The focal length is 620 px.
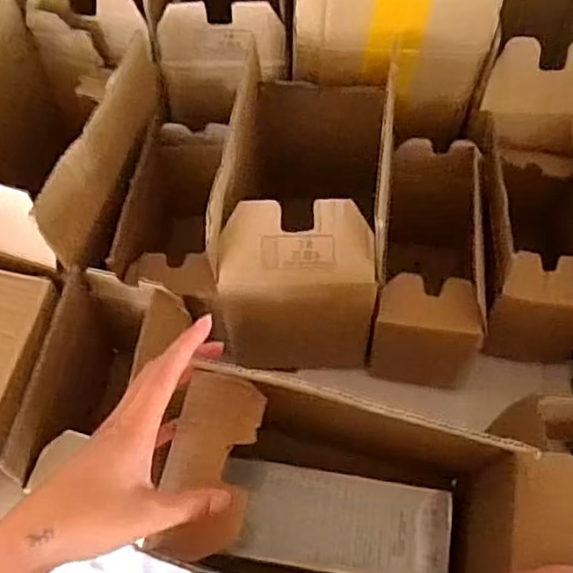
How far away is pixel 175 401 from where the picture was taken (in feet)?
1.418

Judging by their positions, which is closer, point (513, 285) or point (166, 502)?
point (166, 502)

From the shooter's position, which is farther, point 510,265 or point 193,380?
point 510,265

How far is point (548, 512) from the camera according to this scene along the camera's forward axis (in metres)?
0.384

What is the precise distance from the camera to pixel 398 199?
0.738m

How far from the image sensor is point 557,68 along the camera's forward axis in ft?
1.939

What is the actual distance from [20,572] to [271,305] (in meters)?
0.273

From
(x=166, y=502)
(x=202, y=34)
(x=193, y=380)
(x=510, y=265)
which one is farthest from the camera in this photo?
(x=202, y=34)

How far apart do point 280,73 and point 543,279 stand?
1.052 ft

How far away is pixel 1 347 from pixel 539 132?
1.714 feet

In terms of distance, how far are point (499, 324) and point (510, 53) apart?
261 mm

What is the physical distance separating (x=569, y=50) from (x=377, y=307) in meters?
0.306

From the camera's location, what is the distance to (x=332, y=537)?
0.495 m

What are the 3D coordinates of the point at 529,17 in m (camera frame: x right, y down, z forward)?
(0.292, -0.323, 0.758)

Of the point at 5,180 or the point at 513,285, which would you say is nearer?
the point at 513,285

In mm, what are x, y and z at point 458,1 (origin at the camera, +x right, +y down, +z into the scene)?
(148, -245, 544)

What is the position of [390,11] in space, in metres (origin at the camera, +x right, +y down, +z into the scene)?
(0.092, -0.241, 0.556)

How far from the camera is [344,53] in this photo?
1.937 feet

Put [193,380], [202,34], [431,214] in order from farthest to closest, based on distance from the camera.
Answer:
[431,214] > [202,34] > [193,380]

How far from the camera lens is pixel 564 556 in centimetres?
37.1

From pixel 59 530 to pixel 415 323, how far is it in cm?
33.6

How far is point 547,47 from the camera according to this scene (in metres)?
0.583

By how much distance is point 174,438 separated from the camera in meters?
0.421
